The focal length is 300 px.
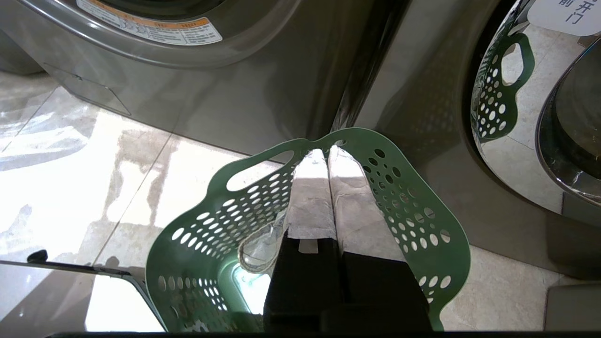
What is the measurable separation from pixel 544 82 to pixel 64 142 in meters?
0.90

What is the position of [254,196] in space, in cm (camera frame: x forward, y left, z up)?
(47.2, 8.2, -3.6)

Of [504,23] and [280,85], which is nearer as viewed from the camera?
[504,23]

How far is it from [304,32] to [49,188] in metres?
0.69

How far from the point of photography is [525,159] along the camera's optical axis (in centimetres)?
36.0

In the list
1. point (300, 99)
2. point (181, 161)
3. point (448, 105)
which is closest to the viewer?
point (448, 105)

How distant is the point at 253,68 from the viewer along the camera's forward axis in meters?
0.44

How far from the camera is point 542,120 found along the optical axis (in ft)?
1.00

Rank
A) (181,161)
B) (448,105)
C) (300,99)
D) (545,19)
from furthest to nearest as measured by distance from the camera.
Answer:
1. (181,161)
2. (300,99)
3. (448,105)
4. (545,19)

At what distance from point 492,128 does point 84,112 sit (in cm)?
86.5

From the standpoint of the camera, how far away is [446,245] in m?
0.44

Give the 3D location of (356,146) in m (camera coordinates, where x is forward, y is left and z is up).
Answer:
(0.480, -0.078, 0.043)

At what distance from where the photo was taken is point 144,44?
47.4 cm

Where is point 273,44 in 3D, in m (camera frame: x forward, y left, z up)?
(0.382, 0.043, 0.165)

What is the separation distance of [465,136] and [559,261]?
0.46 m

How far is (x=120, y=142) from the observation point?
72.2 centimetres

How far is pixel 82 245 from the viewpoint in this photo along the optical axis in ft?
2.07

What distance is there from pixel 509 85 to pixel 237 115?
0.44 m

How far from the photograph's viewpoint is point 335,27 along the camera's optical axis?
34.6 centimetres

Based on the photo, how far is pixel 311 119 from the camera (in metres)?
0.53

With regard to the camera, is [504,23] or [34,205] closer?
[504,23]

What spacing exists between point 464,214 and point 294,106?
37.8 cm

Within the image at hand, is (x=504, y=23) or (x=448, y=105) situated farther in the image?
(x=448, y=105)
